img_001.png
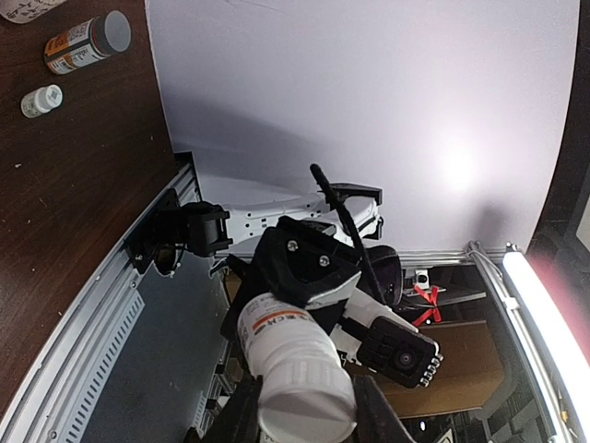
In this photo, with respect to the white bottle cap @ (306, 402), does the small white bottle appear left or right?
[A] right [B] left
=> B
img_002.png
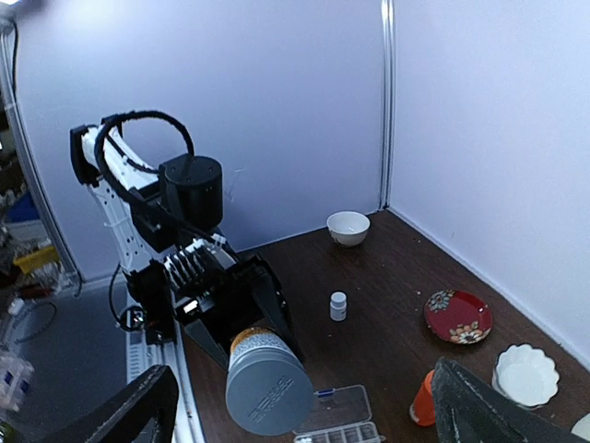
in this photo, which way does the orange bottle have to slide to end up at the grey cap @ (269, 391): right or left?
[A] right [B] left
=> B
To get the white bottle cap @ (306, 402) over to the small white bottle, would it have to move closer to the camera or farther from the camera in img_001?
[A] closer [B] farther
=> B
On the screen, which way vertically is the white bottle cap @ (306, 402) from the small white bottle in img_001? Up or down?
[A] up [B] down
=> B
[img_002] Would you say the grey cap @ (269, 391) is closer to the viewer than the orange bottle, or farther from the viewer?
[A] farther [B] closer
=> B
